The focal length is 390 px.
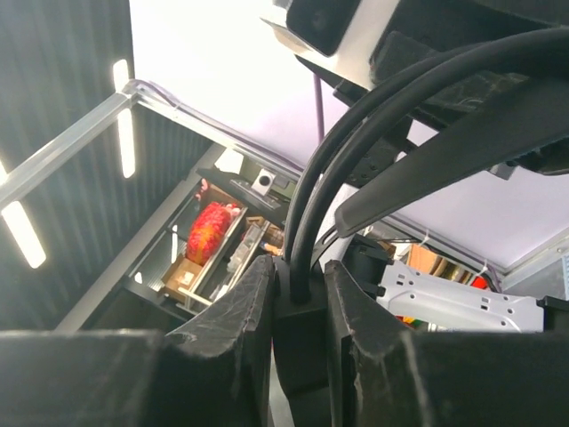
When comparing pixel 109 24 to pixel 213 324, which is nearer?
pixel 213 324

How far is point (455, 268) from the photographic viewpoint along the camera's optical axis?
85.5 centimetres

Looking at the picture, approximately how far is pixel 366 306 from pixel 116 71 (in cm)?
322.6

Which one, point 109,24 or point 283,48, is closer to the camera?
point 283,48

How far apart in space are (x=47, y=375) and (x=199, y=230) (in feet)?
12.837

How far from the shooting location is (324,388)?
0.404ft

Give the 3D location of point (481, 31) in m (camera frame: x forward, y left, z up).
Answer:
(0.155, -0.082, 0.076)

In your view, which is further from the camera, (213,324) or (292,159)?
(292,159)

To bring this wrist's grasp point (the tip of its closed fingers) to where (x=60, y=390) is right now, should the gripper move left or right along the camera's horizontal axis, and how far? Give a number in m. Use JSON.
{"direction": "left", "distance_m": 0.025}

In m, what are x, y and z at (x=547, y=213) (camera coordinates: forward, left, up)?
(0.688, -0.494, 0.001)

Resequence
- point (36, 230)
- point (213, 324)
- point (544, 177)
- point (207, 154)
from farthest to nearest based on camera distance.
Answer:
point (207, 154), point (36, 230), point (544, 177), point (213, 324)

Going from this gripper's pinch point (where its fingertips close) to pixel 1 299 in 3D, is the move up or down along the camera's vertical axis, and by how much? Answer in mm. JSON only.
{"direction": "down", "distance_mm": 623}

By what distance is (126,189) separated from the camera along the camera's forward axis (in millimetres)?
3720

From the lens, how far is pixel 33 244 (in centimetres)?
300.5

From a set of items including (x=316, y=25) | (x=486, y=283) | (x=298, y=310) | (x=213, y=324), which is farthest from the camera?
(x=486, y=283)

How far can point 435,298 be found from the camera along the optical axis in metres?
0.456

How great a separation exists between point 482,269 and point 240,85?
63.8cm

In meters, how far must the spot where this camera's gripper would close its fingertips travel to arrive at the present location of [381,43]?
0.106

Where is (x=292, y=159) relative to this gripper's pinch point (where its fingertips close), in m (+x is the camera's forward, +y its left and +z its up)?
(0.682, -0.013, 0.136)

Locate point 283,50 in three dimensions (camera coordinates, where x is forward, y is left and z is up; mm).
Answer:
(655, 1, 277)

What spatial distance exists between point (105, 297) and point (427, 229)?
12.405ft

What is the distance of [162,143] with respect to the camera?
3881mm

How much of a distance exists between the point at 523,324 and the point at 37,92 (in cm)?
280.0

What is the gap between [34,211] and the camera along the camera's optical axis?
2874 mm

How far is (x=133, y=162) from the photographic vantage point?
11.795 feet

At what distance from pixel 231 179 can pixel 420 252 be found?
19.12 inches

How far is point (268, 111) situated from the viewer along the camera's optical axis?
0.764m
